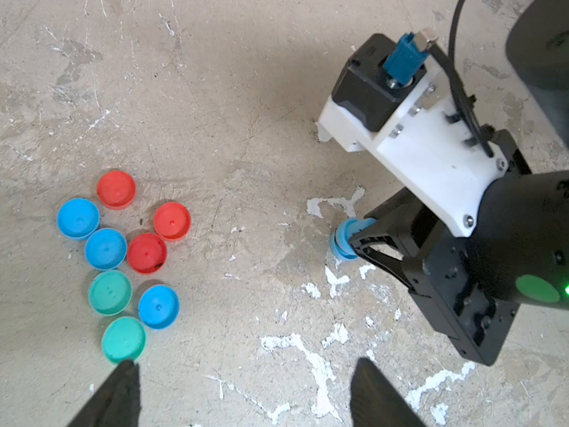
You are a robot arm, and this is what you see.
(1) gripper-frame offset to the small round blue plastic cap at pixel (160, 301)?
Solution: 5.8 centimeters to the left, 8.6 centimeters down, 11.3 centimeters forward
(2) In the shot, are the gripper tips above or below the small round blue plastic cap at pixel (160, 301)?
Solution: below
